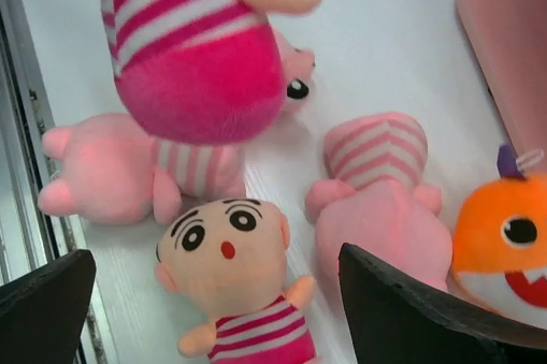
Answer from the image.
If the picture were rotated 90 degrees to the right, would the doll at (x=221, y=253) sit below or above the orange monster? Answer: Above.
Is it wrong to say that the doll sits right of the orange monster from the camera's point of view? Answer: Yes.
